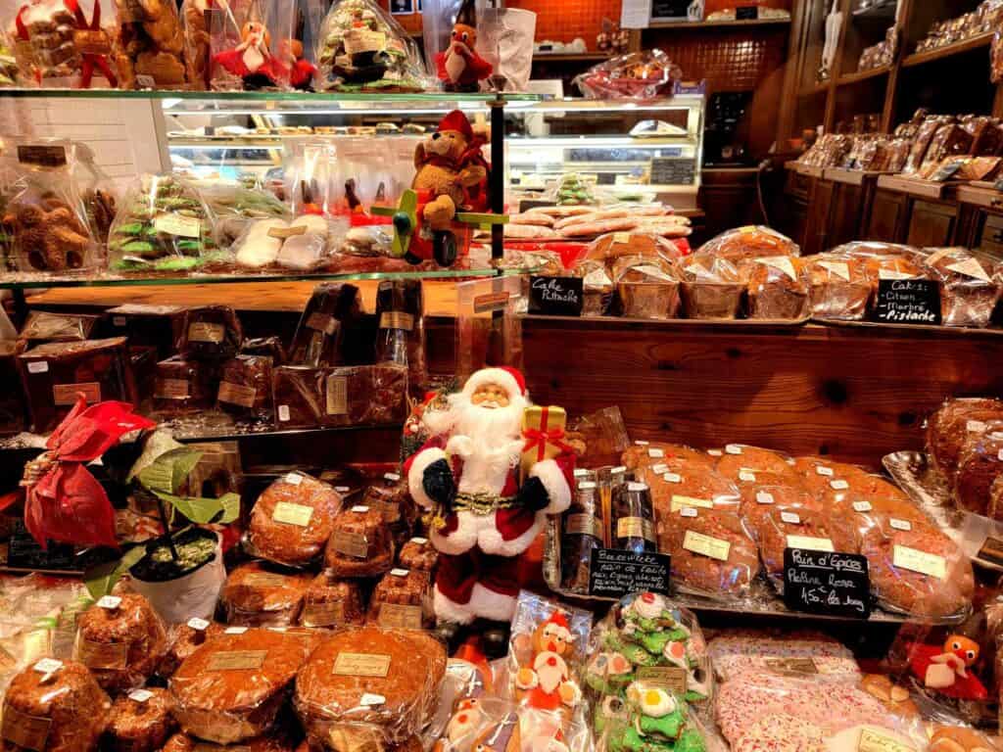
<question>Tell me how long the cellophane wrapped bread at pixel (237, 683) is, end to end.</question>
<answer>0.21 m</answer>
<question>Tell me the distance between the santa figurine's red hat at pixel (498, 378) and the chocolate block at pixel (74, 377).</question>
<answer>0.79 m</answer>
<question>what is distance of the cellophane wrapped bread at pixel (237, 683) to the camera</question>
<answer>1.16 m</answer>
